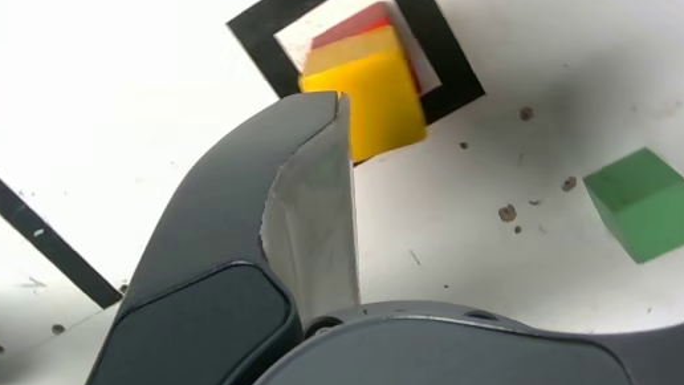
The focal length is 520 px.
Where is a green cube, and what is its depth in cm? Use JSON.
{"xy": [643, 203], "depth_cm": 26.8}
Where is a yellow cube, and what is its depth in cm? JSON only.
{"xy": [371, 94], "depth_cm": 19.8}
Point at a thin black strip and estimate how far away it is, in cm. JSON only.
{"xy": [20, 214], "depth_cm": 31.7}
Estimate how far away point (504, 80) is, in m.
0.280
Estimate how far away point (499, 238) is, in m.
0.325
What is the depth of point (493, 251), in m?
0.329
